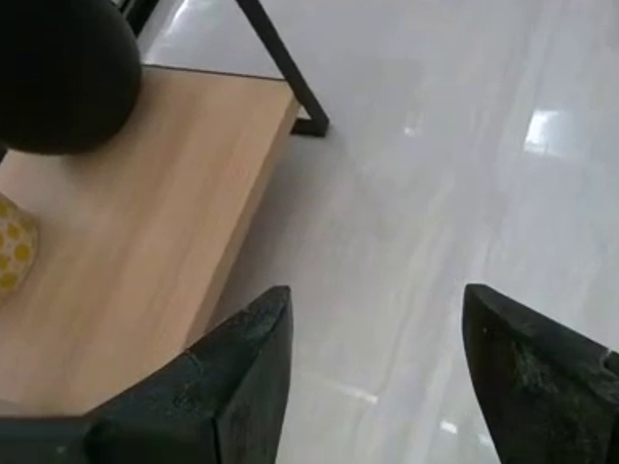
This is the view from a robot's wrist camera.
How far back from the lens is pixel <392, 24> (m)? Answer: 0.336 m.
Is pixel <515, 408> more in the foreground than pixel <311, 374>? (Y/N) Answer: Y.
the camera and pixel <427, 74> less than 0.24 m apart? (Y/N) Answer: N.
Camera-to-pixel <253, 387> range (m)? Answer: 0.074 m.
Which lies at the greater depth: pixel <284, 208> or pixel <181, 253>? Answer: Pixel <284, 208>.
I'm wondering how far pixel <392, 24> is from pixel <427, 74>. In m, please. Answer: 0.051 m.
